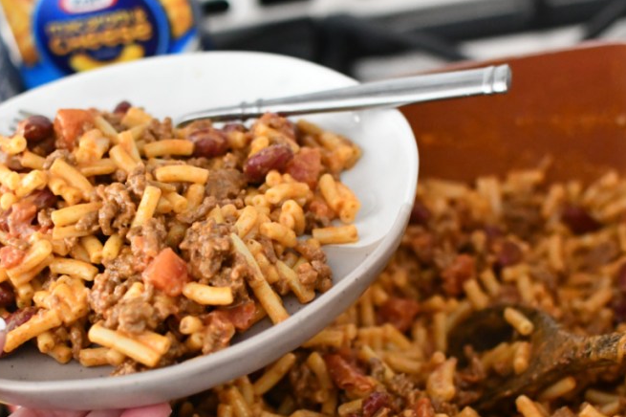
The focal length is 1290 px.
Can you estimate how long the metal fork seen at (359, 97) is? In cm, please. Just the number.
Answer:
20.9
